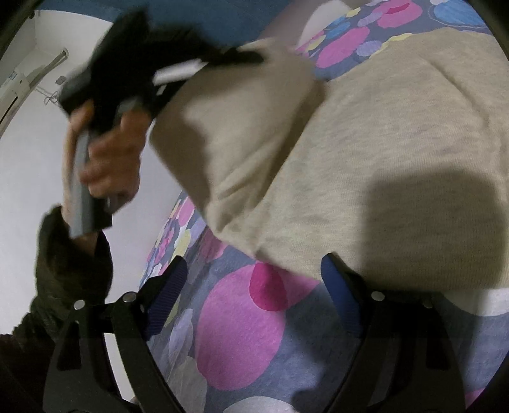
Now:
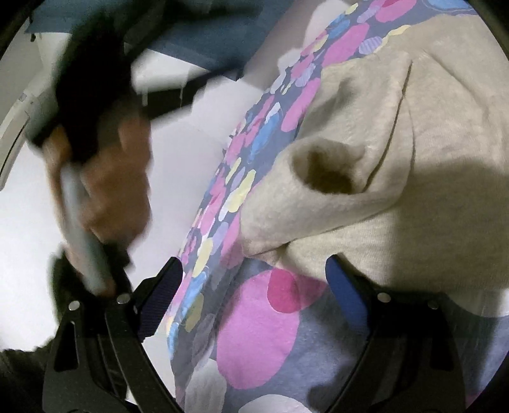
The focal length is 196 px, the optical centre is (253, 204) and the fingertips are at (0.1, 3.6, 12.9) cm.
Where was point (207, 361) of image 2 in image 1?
[186, 359]
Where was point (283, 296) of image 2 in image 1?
[266, 294]
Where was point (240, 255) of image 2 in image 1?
[221, 248]
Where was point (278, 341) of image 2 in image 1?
[264, 340]
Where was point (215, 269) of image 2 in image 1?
[193, 262]
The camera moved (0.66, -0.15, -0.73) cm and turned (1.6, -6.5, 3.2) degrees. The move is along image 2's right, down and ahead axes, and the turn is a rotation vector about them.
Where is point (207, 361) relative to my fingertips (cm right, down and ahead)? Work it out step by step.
Same point in image 1: (186, 359)
Lens distortion: too large to triangulate
Depth ≈ 17.5 cm
Right of the camera ≈ -5.6 cm
Down from the camera ≈ 19.2 cm
From the fingertips = (right, down, depth) - fingertips = (-5.6, 19.2, 17.5) - (0.1, 3.6, 12.9) = (-5.7, 15.6, 4.6) cm
Between the fingers? no
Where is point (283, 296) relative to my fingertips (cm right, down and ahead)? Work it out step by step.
Same point in image 1: (266, 294)
Lens distortion: small
With the camera's turn undone = (266, 294) rotated by (-1.6, 6.5, -3.2) degrees = (294, 301)
Disparity in x = 294 - 283 = 11 px
Pixels from centre = 294 - 253 = 41 px
Depth = (focal length × move right - pixels from centre × move ahead) / disparity = (196 × 0.66 - 41 × (-0.73)) / 11 = (129.36 - (-29.93)) / 11 = 159.29 / 11 = 14.5 cm
Right of the camera ≈ 2.4 cm
Down from the camera ≈ 7.6 cm
From the fingertips = (right, down, depth) - fingertips = (2.4, 7.6, 14.5) - (0.1, 3.6, 12.9) = (2.3, 4.0, 1.6) cm
Between the fingers? no
